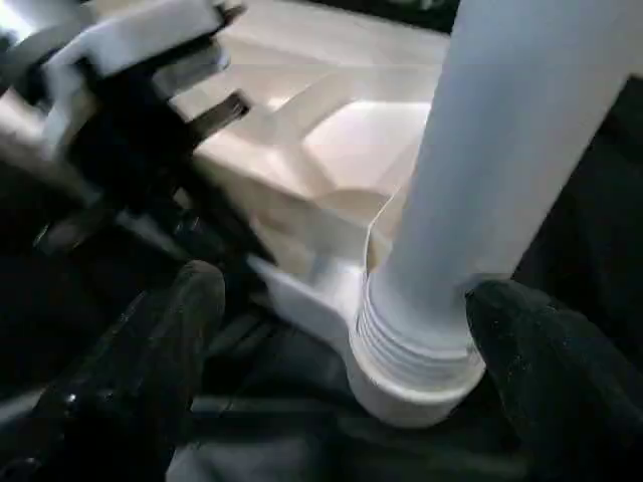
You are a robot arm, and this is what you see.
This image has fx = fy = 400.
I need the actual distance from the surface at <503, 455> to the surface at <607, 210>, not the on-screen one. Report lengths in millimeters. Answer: 201
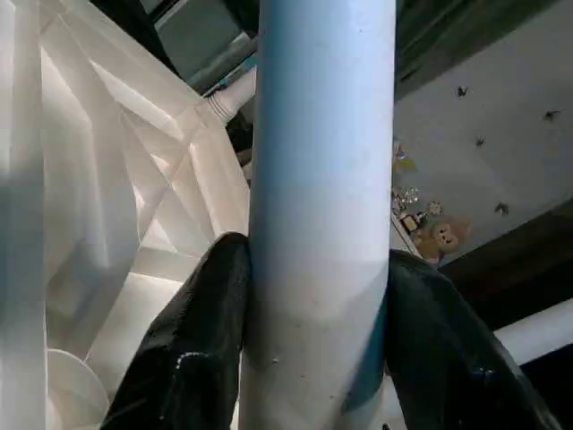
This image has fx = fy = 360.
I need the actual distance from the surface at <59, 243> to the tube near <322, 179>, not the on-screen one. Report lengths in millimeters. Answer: 214
